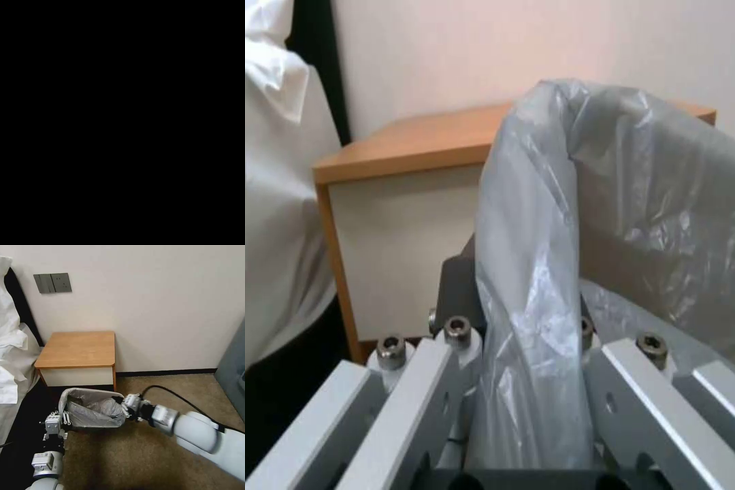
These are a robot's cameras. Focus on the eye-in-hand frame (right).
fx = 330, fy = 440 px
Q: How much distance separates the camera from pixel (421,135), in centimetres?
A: 39.8cm
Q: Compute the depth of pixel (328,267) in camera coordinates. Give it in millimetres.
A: 451mm
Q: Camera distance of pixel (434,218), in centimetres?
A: 33.7cm
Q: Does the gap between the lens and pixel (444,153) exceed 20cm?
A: yep
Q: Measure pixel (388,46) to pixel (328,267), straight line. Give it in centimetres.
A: 33.3cm
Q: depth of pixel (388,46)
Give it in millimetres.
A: 598mm
